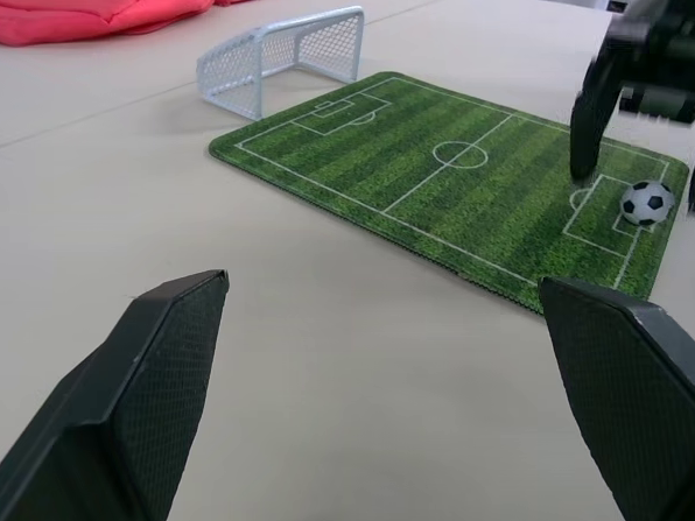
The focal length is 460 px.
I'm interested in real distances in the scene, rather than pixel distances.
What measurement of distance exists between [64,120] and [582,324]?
0.324m

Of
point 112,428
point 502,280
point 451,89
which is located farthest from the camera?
point 451,89

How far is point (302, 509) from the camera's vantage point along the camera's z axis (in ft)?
0.378

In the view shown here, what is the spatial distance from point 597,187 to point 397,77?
19.3 cm

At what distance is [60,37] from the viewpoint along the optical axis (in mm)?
403

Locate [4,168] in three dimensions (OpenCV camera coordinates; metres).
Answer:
(-0.185, -0.050, 0.247)

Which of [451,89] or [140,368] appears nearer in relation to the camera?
[140,368]

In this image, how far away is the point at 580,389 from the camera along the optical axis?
0.083 meters

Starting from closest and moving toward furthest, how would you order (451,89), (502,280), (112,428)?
(112,428) → (502,280) → (451,89)

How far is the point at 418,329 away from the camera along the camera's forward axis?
0.171m

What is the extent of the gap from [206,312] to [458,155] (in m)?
0.225

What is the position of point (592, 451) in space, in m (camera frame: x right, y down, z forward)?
(0.043, 0.033, 0.079)

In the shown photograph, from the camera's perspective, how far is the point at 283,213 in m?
0.227

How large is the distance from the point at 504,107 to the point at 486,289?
0.211m

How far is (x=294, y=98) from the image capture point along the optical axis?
13.18 inches

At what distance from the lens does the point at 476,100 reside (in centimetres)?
35.2

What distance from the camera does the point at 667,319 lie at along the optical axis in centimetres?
7.2

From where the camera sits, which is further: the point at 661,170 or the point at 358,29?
the point at 358,29

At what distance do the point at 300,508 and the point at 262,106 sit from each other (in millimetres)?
271

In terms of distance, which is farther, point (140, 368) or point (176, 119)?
point (176, 119)

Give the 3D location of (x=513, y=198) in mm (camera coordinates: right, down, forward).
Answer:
(88, -33, 242)

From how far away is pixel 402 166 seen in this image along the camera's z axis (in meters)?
0.265

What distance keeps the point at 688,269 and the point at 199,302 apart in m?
0.218
